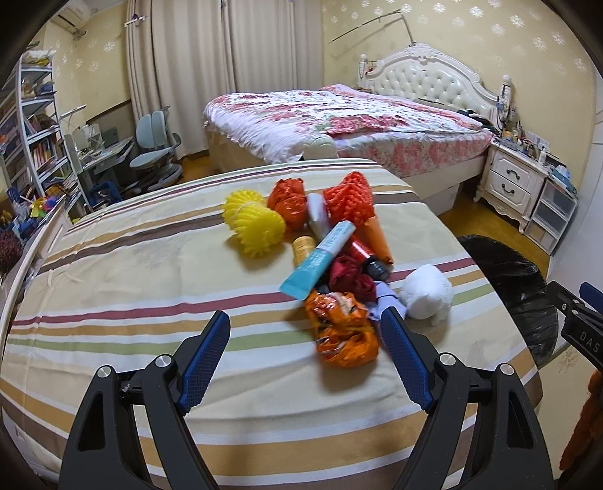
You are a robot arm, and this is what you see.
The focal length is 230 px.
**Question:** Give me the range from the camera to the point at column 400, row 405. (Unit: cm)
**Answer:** 12.4

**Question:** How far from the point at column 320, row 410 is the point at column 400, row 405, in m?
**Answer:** 0.056

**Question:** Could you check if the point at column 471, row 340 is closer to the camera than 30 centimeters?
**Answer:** yes

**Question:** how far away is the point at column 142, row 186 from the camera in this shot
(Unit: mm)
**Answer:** 1884

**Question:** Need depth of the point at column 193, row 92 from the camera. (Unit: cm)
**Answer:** 189.8

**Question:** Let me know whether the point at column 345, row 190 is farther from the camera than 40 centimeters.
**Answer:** no

